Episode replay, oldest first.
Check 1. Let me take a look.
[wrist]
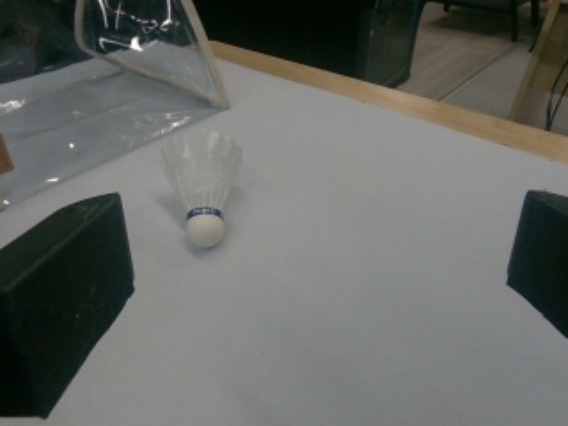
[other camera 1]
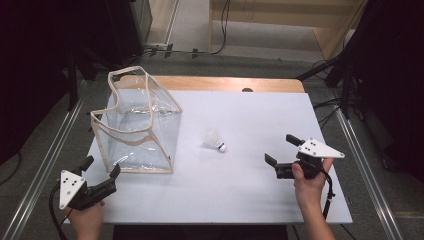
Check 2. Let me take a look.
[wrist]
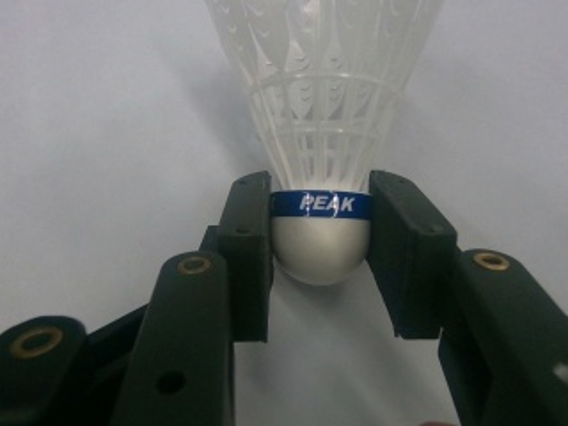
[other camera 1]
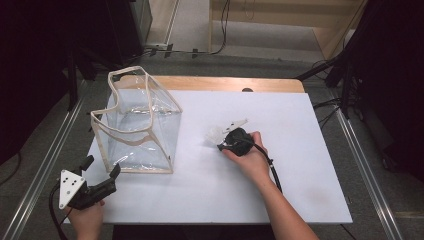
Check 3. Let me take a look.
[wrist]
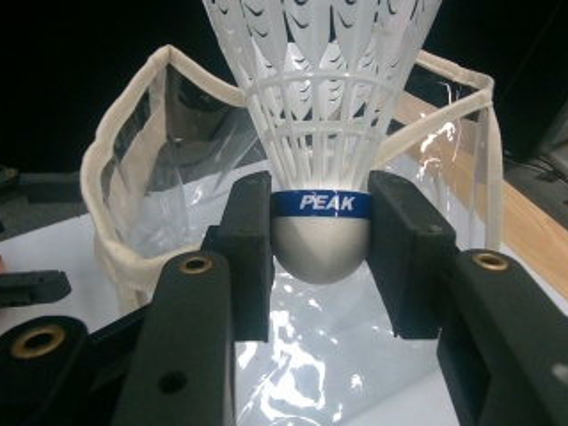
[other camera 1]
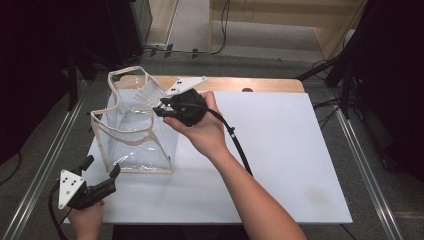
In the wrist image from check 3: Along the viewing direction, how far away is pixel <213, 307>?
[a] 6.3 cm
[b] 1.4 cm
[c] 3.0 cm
[a]

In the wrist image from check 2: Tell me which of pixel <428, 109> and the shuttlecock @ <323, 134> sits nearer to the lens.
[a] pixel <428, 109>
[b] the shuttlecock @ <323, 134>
[b]

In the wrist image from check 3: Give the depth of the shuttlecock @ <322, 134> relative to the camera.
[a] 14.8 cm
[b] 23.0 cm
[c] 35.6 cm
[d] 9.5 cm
[d]

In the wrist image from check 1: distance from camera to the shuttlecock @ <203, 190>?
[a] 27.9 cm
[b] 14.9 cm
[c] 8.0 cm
[a]

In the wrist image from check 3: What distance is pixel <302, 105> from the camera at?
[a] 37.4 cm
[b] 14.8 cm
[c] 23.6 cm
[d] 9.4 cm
[d]

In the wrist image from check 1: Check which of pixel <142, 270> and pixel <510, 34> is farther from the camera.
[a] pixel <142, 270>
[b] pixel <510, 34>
[b]

